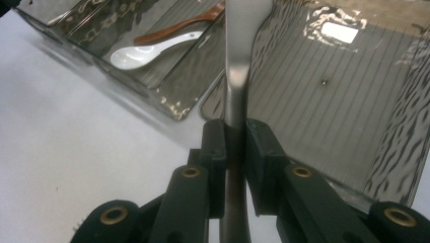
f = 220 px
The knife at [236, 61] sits 0.085 m from the camera.
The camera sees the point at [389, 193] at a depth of 0.165 m.
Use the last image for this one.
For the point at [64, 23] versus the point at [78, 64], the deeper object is the point at [78, 64].
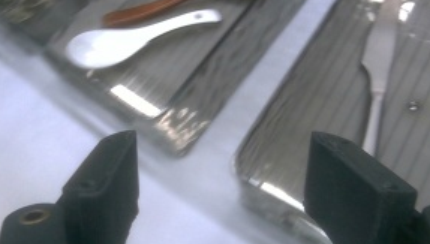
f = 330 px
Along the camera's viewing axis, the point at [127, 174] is 0.086 m out.
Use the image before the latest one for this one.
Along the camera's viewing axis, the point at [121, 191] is 0.245 m out.
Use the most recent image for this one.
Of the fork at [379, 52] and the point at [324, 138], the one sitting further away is the fork at [379, 52].
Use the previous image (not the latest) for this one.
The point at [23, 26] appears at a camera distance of 0.413 m.
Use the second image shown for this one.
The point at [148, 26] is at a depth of 0.286 m.
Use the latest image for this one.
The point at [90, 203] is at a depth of 0.066 m.
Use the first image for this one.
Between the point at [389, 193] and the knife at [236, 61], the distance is 0.167 m.
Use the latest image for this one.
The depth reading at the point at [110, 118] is 0.269 m.
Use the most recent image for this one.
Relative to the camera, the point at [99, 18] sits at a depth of 0.303 m.
